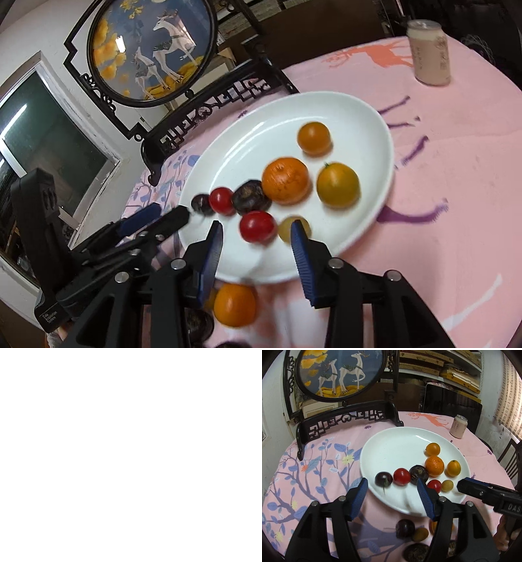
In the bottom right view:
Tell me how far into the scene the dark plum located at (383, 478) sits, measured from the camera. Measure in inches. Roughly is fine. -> It's 6in away.
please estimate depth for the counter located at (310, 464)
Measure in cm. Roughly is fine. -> Close to 21cm.
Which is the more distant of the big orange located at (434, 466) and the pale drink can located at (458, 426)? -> The pale drink can, by depth.
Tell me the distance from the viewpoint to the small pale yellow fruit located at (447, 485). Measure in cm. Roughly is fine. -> Around 16cm.
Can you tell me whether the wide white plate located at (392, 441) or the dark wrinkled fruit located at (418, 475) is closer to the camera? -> It looks like the dark wrinkled fruit is nearer.
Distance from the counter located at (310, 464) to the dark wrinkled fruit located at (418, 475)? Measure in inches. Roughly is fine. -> It's about 11in.
